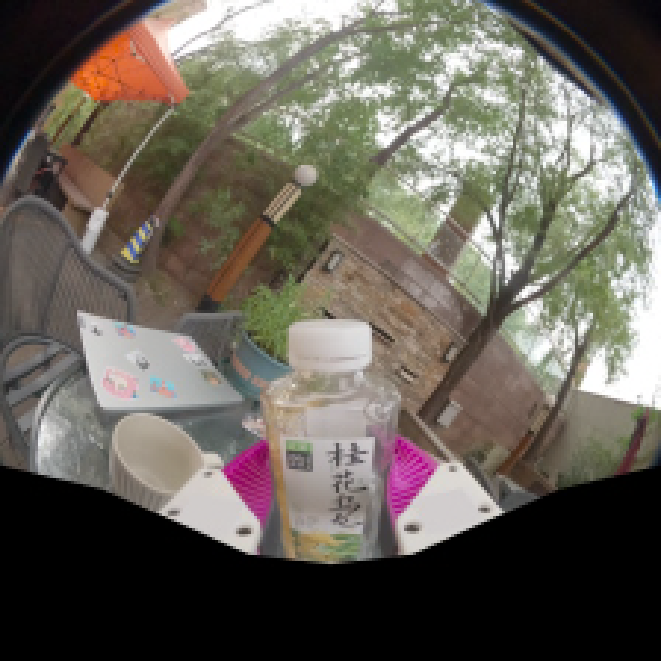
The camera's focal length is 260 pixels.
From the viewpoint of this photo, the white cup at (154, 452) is 19.7 centimeters away.
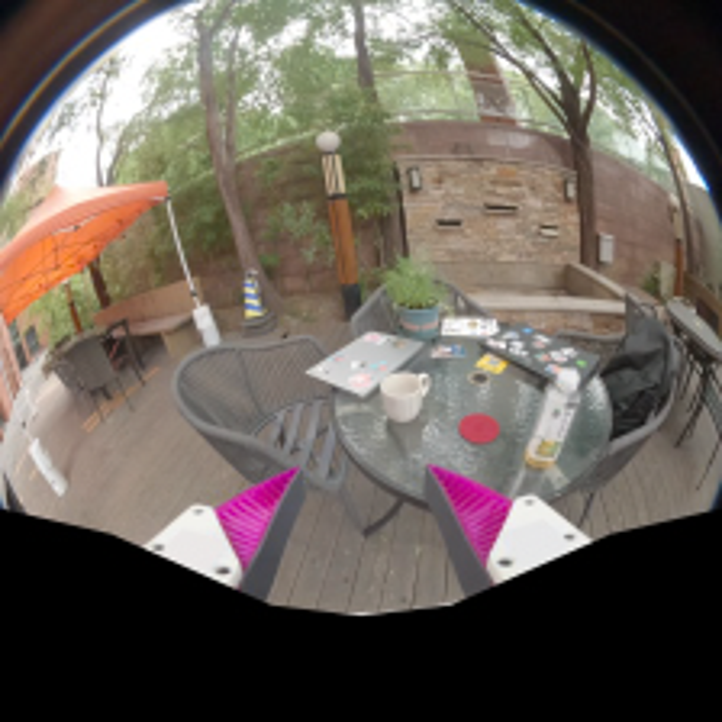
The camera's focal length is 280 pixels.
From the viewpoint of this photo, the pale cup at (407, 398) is 56.3 centimeters away.
